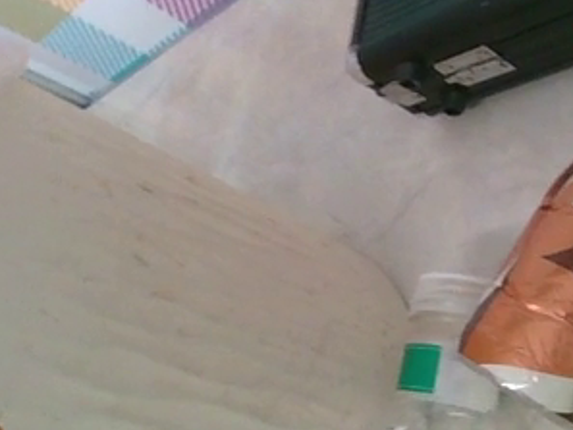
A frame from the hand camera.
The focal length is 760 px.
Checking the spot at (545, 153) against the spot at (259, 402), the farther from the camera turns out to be the spot at (545, 153).
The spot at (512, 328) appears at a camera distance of 0.242 m.
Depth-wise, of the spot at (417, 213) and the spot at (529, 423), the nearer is the spot at (529, 423).
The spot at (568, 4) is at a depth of 0.288 m.
